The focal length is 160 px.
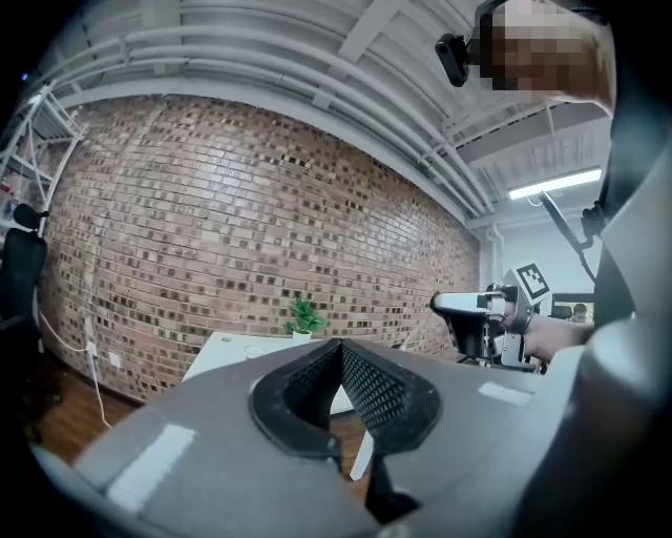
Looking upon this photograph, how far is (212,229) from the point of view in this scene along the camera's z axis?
29.47 inches

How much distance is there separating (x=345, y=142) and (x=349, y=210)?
0.67 meters

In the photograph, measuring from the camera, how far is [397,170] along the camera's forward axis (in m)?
1.45

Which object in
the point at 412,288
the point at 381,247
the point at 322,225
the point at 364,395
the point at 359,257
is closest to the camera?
the point at 364,395

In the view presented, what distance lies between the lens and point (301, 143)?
1.00m

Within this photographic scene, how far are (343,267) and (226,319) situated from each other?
0.82 m

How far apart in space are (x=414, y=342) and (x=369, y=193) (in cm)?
151.6

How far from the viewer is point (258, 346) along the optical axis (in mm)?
730

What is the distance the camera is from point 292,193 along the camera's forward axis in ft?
3.18

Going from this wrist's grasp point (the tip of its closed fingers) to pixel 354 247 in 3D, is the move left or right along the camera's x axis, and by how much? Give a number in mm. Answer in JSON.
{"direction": "right", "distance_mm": 115}

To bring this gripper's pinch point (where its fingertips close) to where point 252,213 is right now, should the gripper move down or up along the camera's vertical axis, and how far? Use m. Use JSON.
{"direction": "up", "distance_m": 0.365}

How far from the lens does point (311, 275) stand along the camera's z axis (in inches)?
39.90

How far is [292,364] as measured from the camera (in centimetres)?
7.5

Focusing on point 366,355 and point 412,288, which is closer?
point 366,355

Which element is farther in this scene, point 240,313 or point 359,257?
point 359,257

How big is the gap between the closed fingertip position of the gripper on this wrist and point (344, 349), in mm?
11

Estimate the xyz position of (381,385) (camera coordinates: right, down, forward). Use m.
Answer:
(0.022, 0.060, 0.067)

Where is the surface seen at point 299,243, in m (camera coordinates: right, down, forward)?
(-0.243, -0.144, 0.986)

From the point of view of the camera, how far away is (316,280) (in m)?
1.03

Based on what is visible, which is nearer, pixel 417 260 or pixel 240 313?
pixel 240 313

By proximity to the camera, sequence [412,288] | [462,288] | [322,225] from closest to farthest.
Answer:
1. [322,225]
2. [412,288]
3. [462,288]

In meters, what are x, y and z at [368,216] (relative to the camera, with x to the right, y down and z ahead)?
(0.245, -0.399, 1.244)

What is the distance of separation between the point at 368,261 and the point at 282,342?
83.0cm

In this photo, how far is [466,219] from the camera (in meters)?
2.25

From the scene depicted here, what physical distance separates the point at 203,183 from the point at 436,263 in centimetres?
223.7

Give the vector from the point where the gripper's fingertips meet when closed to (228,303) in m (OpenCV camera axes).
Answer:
(-0.627, 0.158, 0.669)

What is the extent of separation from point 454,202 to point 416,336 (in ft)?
6.84
